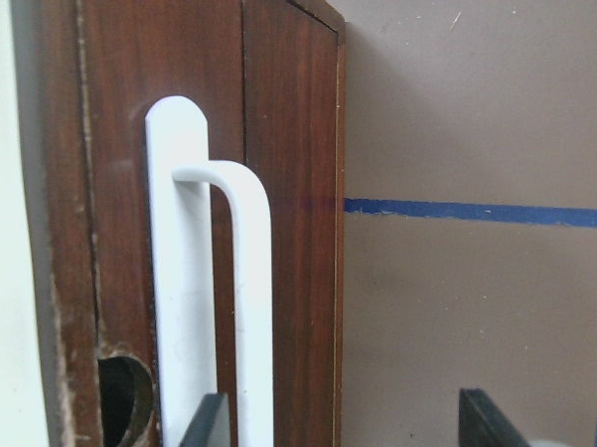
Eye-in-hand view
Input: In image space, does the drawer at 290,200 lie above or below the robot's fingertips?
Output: above
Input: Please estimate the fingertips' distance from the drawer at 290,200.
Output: 11.4 cm
